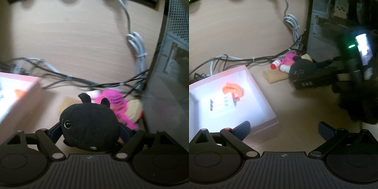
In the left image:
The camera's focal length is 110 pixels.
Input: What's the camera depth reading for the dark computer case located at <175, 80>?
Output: 8.2 in
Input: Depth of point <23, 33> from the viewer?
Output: 10.7 in
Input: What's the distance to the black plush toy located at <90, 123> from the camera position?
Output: 4.2 in
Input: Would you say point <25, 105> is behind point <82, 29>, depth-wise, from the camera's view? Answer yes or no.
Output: no
